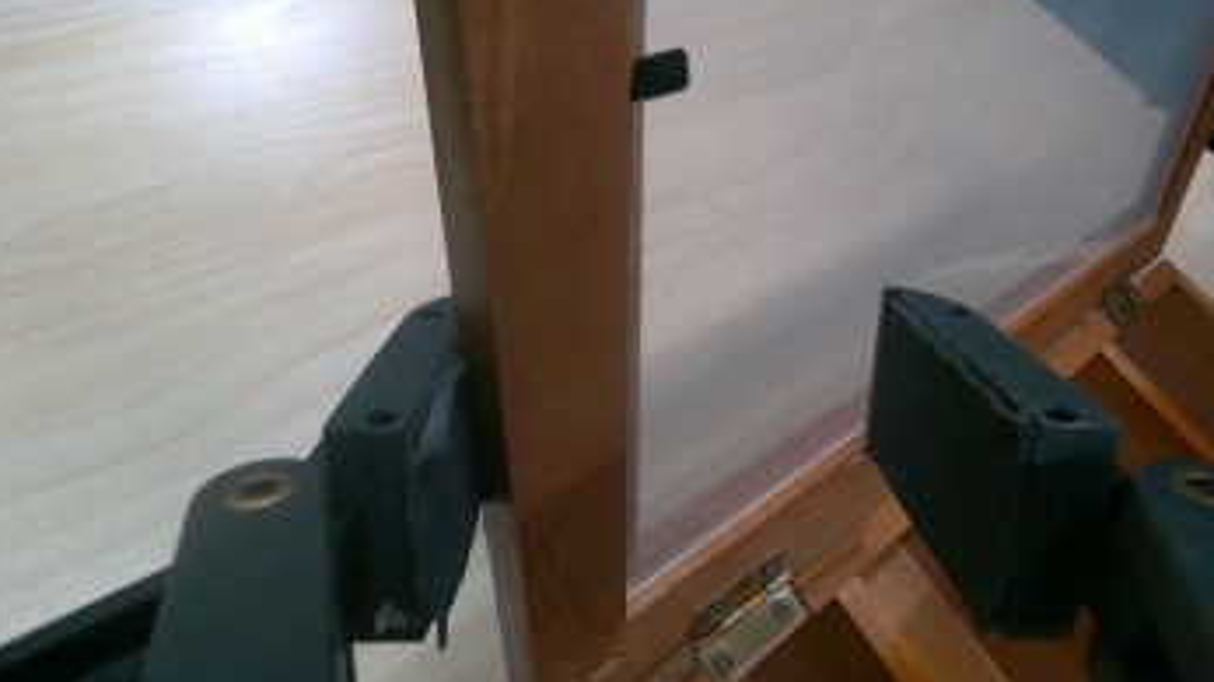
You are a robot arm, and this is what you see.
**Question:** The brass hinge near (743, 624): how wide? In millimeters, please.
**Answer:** 12 mm

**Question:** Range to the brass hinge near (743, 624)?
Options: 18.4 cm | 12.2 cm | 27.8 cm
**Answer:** 12.2 cm

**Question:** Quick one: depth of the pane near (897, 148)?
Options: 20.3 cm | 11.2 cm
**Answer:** 11.2 cm

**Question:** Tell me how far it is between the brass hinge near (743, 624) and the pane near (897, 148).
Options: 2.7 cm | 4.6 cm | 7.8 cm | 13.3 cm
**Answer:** 7.8 cm

